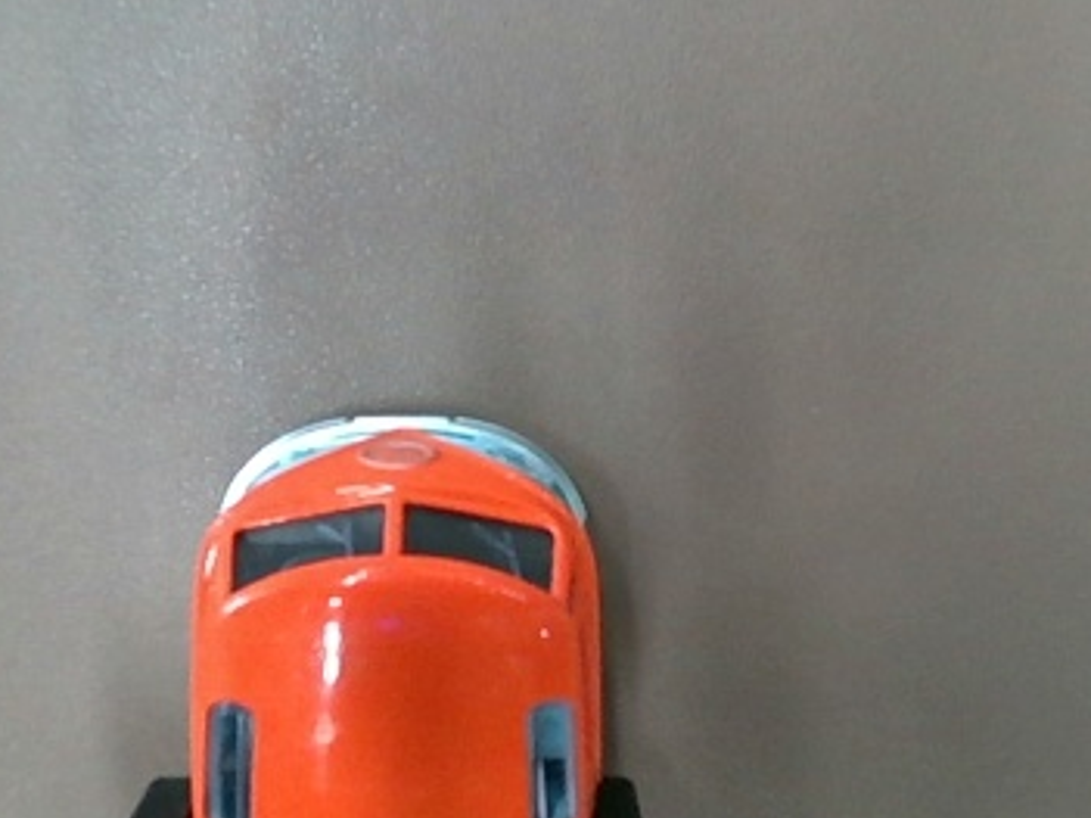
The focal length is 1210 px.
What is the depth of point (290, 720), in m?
0.13
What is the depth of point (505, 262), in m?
0.17
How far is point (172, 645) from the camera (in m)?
0.18
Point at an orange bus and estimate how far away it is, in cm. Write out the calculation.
Location: (396, 617)
Edges: (194, 766), (601, 766)
Span in the image = 601 - 194 = 407 px
Physical span: about 4.7 cm
Distance = focal length * physical span / span in the image = 1210 * 4.7 / 407 = 14.0 cm
